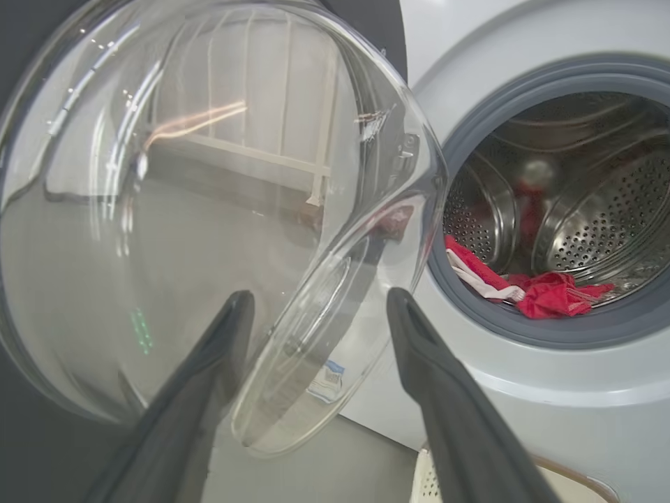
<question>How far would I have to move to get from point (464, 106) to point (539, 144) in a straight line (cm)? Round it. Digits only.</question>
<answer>32</answer>
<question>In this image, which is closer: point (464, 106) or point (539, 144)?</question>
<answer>point (464, 106)</answer>
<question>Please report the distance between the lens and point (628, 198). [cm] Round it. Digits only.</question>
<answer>58</answer>
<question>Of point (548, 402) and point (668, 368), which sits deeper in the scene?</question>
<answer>point (548, 402)</answer>
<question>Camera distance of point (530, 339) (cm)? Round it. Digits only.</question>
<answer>45</answer>
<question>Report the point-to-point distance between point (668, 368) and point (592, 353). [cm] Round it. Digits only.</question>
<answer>7</answer>
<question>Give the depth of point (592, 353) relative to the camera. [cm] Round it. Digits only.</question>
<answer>42</answer>
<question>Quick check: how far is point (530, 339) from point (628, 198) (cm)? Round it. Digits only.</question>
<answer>35</answer>
